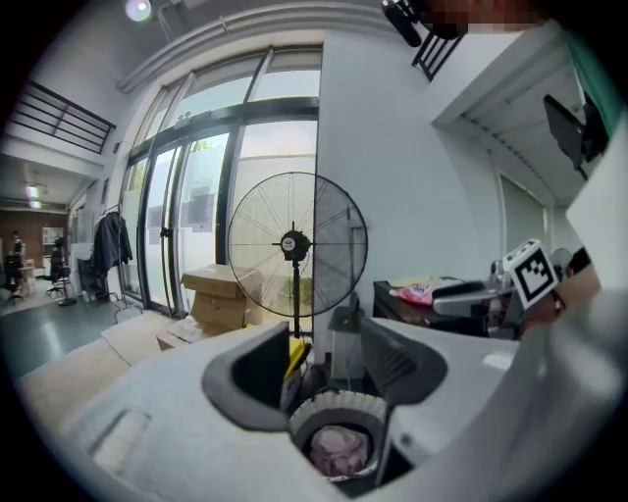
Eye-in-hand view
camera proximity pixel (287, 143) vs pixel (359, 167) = pixel (359, 167)
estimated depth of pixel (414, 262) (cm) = 109.3
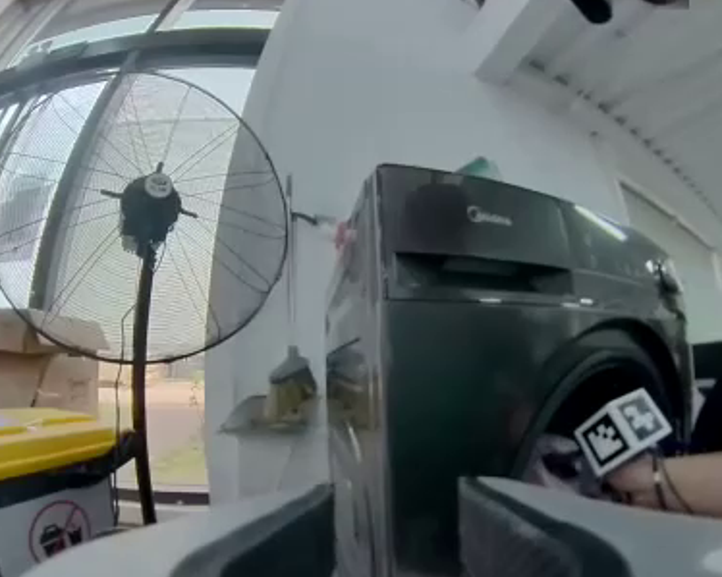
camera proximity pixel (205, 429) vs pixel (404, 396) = pixel (404, 396)
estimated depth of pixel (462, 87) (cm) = 150.4
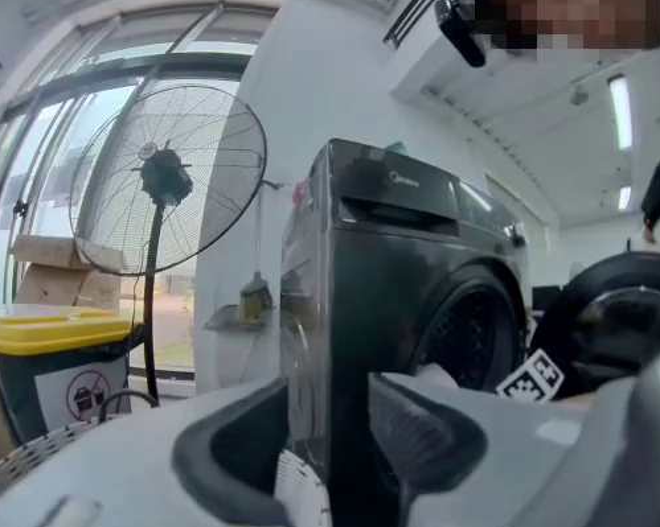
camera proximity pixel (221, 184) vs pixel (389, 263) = pixel (389, 263)
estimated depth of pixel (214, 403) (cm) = 5.8
